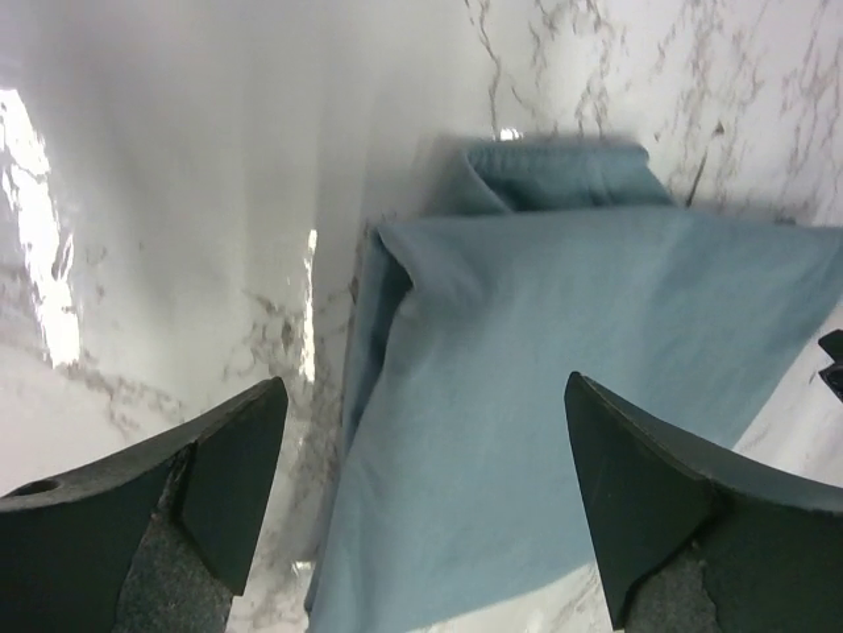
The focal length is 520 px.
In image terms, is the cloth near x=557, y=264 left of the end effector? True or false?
False.
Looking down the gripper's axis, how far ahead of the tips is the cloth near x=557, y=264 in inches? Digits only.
1.8
